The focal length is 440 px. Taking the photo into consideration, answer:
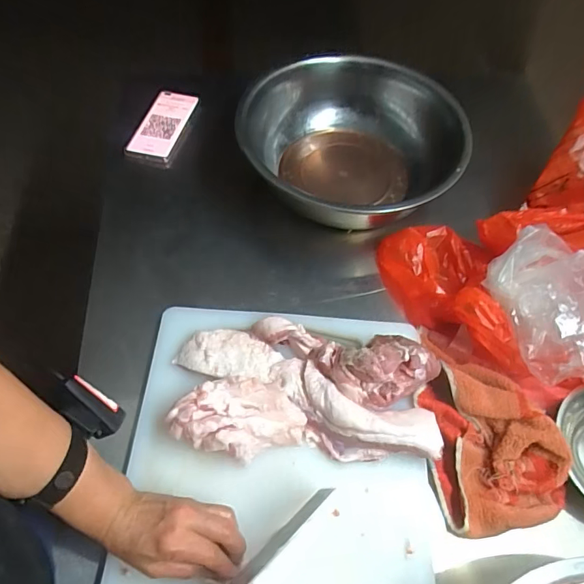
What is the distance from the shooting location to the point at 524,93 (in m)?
0.929

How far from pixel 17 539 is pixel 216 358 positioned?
0.252 m

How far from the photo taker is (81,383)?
431 mm

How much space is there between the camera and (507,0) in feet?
2.359

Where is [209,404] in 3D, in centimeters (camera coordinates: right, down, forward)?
(-9.0, 12.5, 48.3)

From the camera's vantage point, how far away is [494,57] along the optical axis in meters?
0.833

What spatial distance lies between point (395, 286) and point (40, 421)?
0.459 m

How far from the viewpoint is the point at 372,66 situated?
704 mm

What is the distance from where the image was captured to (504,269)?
19.50 inches

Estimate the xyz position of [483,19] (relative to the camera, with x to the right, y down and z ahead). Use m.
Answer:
(0.315, -0.447, 0.734)

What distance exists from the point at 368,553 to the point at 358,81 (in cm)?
67.0

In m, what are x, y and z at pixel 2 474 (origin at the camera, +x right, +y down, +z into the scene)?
(-0.225, 0.143, 0.348)

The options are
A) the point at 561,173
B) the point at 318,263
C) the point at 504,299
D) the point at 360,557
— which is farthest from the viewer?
the point at 318,263

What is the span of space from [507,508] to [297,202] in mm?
454

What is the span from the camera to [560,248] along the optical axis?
495mm

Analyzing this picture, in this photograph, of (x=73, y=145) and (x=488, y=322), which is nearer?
(x=488, y=322)

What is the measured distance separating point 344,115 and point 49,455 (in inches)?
25.71

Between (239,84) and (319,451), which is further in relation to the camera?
(239,84)

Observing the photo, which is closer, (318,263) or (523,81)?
(318,263)

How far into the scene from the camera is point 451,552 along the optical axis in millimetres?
446

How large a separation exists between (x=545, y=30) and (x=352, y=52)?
40.3cm

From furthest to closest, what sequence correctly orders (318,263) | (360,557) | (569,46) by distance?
(569,46), (318,263), (360,557)

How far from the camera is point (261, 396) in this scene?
50.1cm
